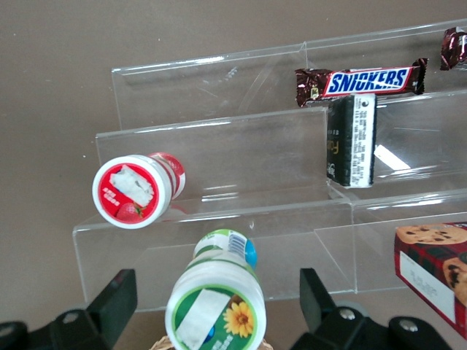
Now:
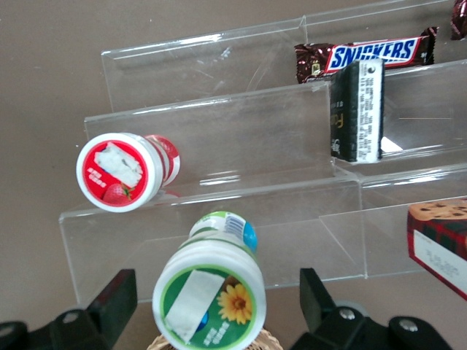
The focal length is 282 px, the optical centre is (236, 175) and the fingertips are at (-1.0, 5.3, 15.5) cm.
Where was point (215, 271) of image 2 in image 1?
[221, 290]
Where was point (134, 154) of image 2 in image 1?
[146, 176]
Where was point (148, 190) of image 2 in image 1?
[158, 209]
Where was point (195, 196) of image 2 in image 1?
[200, 214]
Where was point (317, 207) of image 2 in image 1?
[312, 227]
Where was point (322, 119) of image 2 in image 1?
[319, 142]
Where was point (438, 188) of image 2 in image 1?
[423, 211]
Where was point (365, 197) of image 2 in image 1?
[357, 218]
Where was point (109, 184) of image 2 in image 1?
[123, 203]
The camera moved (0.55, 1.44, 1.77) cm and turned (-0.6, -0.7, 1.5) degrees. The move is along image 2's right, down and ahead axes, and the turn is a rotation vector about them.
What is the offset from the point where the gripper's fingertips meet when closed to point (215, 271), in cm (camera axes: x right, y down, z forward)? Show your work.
Match in image 1: (221, 290)
Lens distortion: small
With the camera's turn undone = (221, 290) rotated by (0.6, 0.7, -1.5) degrees = (227, 287)
Parallax in y = 287 - 271 = 16 px
Pixels from centre = 287 - 175 = 112 px
Depth = (focal length × move down - pixels from centre × move ahead) / parallax = (282 × 1.44 - 112 × 1.77) / 16 = (406.08 - 198.24) / 16 = 207.84 / 16 = 13.0 cm
Right of the camera = (x - centre x) × depth / focal length = (215 - 236) × 13.0 / 282 = -1.0 cm
Down from the camera = (y - centre y) × depth / focal length = (271 - 175) × 13.0 / 282 = 4.4 cm
From the fingertips = (right, down, depth) - fingertips = (-1.0, 4.4, 13.0) - (-1.0, 5.3, 15.5) = (0.0, -0.9, -2.5) cm
Would the fingertips close on that exact spot? maybe
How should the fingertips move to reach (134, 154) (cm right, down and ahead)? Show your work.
Match in image 1: (146, 176)
Lens distortion: small
With the camera's turn undone = (146, 176) rotated by (0.6, 0.7, -1.5) degrees = (150, 175)
Parallax in y = 175 - 154 = 21 px
Pixels from centre = 175 - 175 = 0 px
Depth = (focal length × move down - pixels from centre × move ahead) / parallax = (282 × 1.44 - 0 × 1.77) / 21 = (406.08 - 0) / 21 = 406.08 / 21 = 19.3 cm
Right of the camera = (x - centre x) × depth / focal length = (134 - 236) × 19.3 / 282 = -7.0 cm
Down from the camera = (y - centre y) × depth / focal length = (154 - 175) × 19.3 / 282 = -1.4 cm
From the fingertips = (right, down, depth) - fingertips = (-7.0, -1.4, 19.3) - (-1.0, 5.3, 15.5) = (-6.0, -6.7, 3.8) cm
Would the fingertips close on that exact spot? no
